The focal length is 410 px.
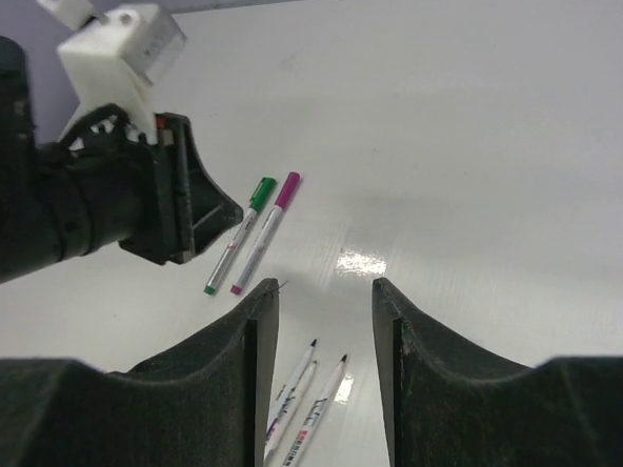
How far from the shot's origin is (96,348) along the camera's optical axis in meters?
0.454

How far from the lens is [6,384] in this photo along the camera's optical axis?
0.113 feet

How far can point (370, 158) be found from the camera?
16.78 inches

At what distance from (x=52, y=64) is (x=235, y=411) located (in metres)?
0.784

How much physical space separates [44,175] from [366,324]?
0.253 metres

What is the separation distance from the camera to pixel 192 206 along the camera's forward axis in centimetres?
29.8

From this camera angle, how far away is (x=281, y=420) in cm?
33.6

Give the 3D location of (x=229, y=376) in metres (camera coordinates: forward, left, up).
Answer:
(0.075, 0.015, -0.026)

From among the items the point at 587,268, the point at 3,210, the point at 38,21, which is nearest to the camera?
the point at 3,210

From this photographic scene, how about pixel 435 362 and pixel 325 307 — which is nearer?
pixel 435 362

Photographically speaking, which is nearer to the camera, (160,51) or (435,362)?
(435,362)

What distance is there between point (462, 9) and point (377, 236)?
294 millimetres

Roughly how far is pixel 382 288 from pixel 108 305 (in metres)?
0.429

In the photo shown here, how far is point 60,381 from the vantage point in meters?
0.035

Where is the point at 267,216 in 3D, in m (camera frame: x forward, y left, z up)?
(0.445, 0.046, 0.018)

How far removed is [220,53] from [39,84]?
0.303 m

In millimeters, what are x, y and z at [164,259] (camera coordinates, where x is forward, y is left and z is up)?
(277, 97, -17)

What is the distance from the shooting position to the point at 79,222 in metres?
0.227

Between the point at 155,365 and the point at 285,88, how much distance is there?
0.494 m

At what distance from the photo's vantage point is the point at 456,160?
15.24 inches

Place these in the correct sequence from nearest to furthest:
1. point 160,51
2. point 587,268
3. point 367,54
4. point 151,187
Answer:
1. point 160,51
2. point 151,187
3. point 587,268
4. point 367,54

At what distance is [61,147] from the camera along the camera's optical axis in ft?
0.770
